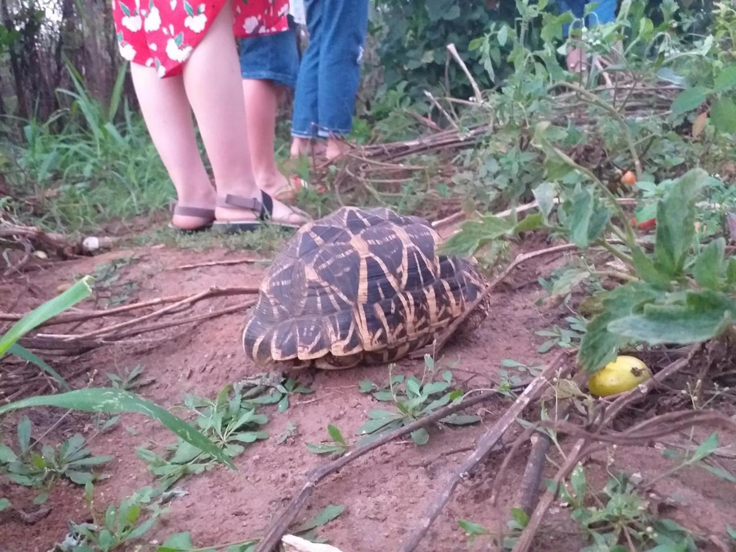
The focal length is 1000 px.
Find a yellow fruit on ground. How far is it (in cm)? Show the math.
Pixel: (619, 376)
Opposite edges: (588, 388), (646, 365)
Span in the image = √((646 − 588)² + (388 − 365)²) = 62 px
Real span ≈ 6.3 cm
Distance from the camera = focal length × real span ÷ span in the image = 1000 × 6.3 ÷ 62 = 101.6 cm
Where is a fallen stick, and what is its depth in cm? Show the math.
Pixel: (483, 295)
Opposite edges: (409, 357), (572, 244)
Span in the image = √((572 − 409)² + (357 − 244)²) = 198 px
Real span ≈ 23.4 cm
Distance from the camera = focal length × real span ÷ span in the image = 1000 × 23.4 ÷ 198 = 118.2 cm
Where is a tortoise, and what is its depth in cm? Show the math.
Pixel: (360, 293)
Opposite edges: (247, 319), (475, 267)
Span in the image = √((475 − 247)² + (319 − 267)²) = 234 px
Real span ≈ 27.3 cm
Distance from the camera = focal length × real span ÷ span in the image = 1000 × 27.3 ÷ 234 = 116.7 cm
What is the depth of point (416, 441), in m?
1.028
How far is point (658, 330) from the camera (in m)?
0.805
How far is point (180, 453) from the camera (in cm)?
108.1
